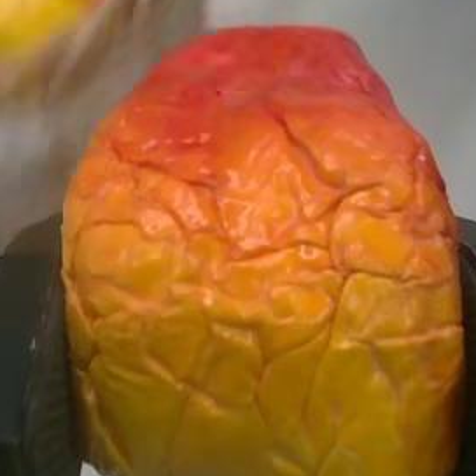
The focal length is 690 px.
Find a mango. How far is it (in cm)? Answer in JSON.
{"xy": [266, 279], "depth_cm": 6.4}
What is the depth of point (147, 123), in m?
0.078
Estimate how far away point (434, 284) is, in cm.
6.7
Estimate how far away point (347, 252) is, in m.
0.065
